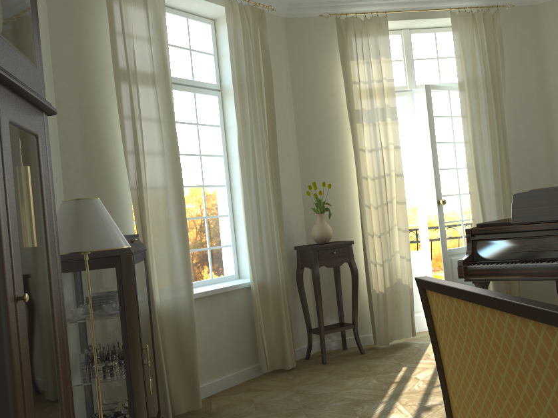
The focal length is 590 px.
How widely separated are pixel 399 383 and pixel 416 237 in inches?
89.3

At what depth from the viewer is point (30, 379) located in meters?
1.57

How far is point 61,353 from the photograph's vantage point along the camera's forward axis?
1.88m

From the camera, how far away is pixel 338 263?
5.71 m

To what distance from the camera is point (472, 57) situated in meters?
6.19

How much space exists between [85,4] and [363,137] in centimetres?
293

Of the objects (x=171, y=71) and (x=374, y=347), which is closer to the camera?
(x=171, y=71)

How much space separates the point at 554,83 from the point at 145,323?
5.22m

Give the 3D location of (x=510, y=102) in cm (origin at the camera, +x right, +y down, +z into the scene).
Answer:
(253, -117, 641)

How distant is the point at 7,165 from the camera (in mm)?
1555

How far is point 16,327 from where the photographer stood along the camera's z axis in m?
1.50

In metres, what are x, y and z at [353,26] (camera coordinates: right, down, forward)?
(0.76, -1.87, 6.04)

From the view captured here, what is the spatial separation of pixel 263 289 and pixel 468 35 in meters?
3.44

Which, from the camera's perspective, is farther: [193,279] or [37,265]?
[193,279]

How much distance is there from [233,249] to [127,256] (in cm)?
261

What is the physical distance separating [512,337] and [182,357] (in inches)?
124

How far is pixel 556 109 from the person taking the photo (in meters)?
6.38

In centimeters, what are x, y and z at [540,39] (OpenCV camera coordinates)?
(289, -188, 645)

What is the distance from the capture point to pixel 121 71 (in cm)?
430

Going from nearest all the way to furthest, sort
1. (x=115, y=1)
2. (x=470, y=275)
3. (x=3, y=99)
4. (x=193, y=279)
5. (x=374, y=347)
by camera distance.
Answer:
(x=3, y=99), (x=115, y=1), (x=470, y=275), (x=193, y=279), (x=374, y=347)

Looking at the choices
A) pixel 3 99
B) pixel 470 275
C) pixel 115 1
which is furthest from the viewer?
pixel 470 275

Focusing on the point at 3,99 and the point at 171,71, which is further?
the point at 171,71

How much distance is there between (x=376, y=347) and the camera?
6.00m
